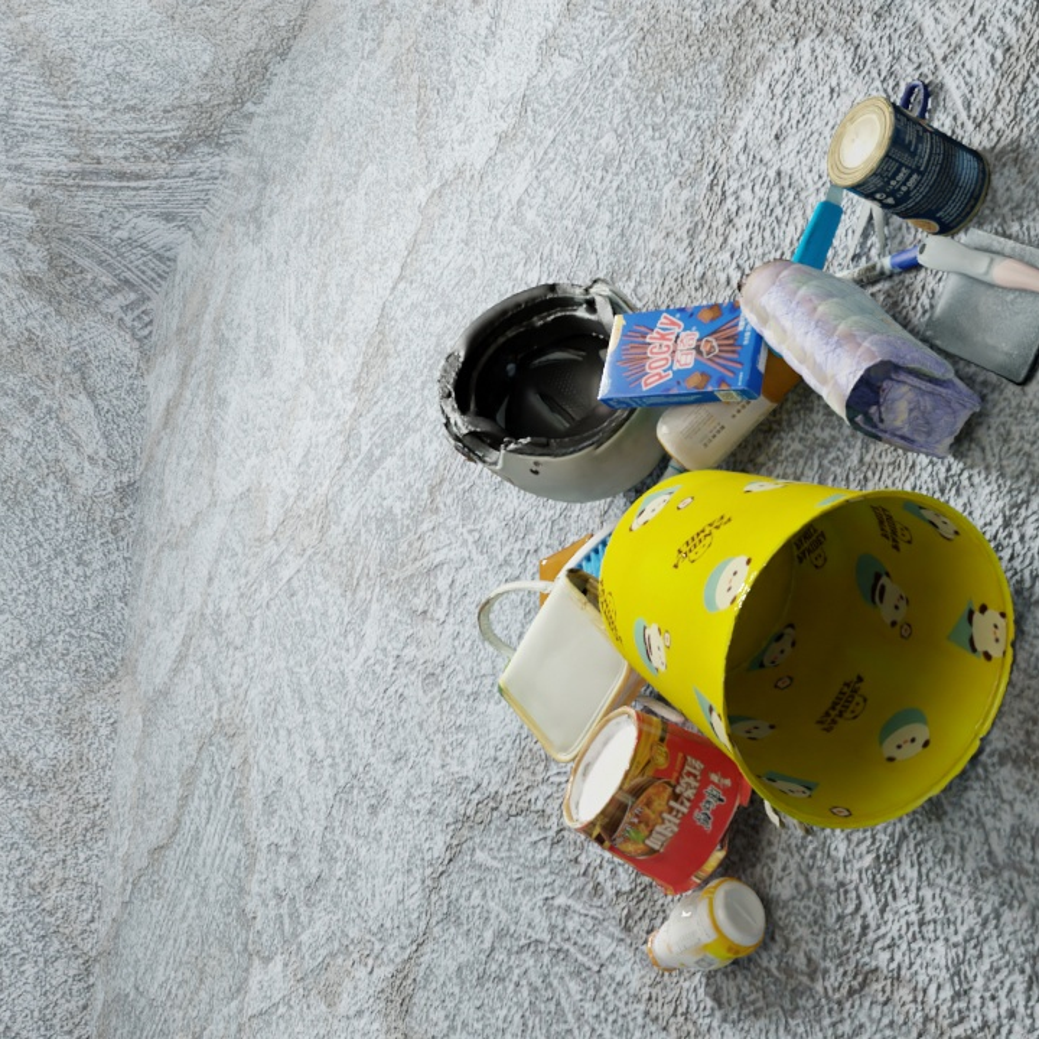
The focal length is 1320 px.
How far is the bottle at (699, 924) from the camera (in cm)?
106.7
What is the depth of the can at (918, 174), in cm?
104.8
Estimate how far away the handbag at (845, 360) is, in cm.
102.6
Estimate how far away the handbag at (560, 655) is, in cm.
125.5
